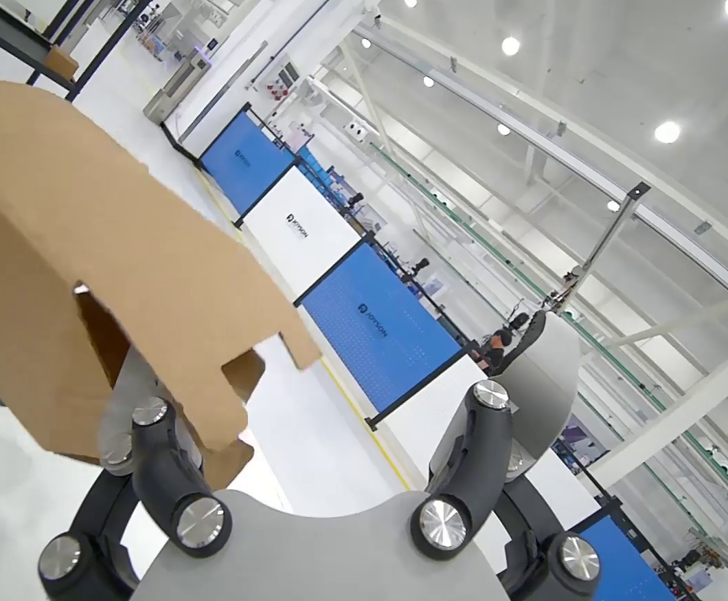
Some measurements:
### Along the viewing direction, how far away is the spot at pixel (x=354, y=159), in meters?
5.271 m.

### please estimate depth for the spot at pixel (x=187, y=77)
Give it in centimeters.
330.3 cm.

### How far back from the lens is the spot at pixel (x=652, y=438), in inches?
86.7 in.

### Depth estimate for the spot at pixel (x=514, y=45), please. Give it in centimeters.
399.3 cm.

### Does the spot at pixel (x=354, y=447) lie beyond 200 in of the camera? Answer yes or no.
No.

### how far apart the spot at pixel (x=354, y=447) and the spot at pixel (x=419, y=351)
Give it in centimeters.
89.4 cm.

